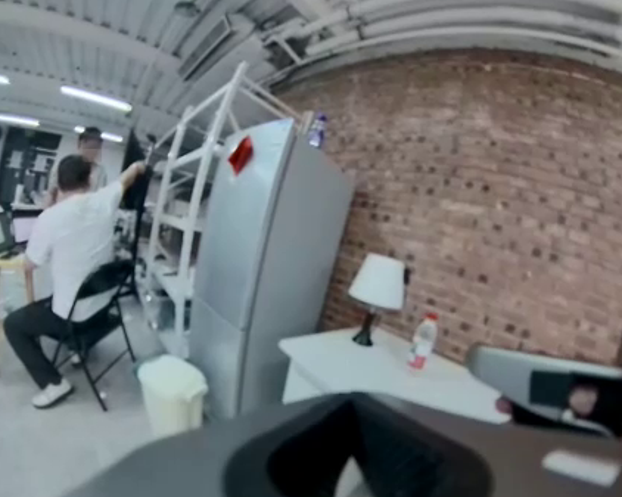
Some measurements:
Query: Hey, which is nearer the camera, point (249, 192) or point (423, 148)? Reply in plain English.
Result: Between point (249, 192) and point (423, 148), the one closer to the camera is point (249, 192).
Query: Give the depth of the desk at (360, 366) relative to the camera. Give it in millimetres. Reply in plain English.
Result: In this image, the depth of the desk at (360, 366) is roughly 641 mm.
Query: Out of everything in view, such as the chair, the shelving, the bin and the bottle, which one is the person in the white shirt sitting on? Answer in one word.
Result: Chair
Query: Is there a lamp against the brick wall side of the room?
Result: Yes, a lamp with a white shade stands there.
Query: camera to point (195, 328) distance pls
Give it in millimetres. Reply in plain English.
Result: In this image, the depth of point (195, 328) is roughly 1123 mm.
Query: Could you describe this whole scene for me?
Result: This is an indoor workspace with a brick wall on the right and exposed pipes along the ceiling. A tall silver-grey fridge stands beside white metal shelving, with a pale bin in front and a white table holding a lamp and a bottle nearby. On the left, a person in a white shirt sits on a black folding chair, with another person beyond them.
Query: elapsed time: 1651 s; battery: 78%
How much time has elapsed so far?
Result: The elapsed time is 1651 s.
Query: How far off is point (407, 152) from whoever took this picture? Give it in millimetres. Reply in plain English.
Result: From where the picture was taken, point (407, 152) is about 1121 mm away.
